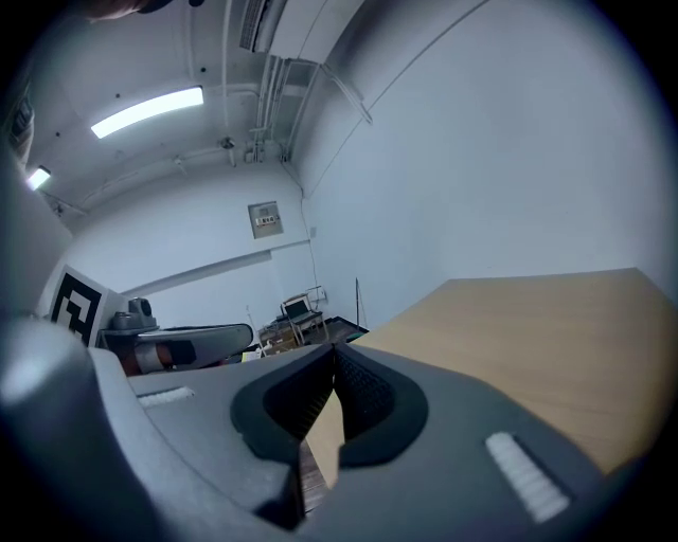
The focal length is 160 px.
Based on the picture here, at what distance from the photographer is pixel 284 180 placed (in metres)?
2.396

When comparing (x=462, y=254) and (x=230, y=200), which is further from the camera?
(x=230, y=200)

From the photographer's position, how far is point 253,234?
7.398 feet

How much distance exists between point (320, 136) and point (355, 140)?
0.666 meters

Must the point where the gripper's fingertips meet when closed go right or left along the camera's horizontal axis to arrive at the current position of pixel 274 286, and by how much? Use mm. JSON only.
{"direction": "left", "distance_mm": 952}

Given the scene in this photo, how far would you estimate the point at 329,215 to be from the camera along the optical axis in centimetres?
188.1

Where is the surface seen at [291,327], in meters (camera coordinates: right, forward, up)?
(-0.626, 2.179, -0.852)

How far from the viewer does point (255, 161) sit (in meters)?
2.201

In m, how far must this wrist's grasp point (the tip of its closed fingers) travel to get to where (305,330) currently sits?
2.543

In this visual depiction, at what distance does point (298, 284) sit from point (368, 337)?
2.132m

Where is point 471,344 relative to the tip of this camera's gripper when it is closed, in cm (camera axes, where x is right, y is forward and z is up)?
(35.5, 20.8, -14.3)

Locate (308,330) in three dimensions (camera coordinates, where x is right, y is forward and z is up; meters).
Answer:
(-0.423, 2.415, -0.988)

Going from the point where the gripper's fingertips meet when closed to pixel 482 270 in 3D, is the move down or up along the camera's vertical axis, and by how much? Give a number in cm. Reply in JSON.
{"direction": "up", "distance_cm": 4.1}

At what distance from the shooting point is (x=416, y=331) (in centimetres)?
47.7

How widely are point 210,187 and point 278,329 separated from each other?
7.951 feet

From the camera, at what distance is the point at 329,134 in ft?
4.583

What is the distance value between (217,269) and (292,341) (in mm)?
1550

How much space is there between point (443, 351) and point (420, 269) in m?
0.775

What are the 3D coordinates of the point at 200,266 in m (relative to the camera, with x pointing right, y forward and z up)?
(-1.986, 1.963, 0.028)

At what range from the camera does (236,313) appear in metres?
2.219

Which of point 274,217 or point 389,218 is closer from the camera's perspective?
point 389,218

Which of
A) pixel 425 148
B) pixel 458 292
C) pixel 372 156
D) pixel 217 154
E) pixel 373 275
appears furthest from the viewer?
pixel 217 154

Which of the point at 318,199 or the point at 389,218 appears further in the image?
the point at 318,199

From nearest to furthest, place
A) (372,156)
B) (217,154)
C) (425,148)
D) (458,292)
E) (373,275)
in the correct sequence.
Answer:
1. (458,292)
2. (425,148)
3. (372,156)
4. (373,275)
5. (217,154)

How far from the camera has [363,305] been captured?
1780mm

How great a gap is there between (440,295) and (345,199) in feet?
4.086

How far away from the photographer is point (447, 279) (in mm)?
858
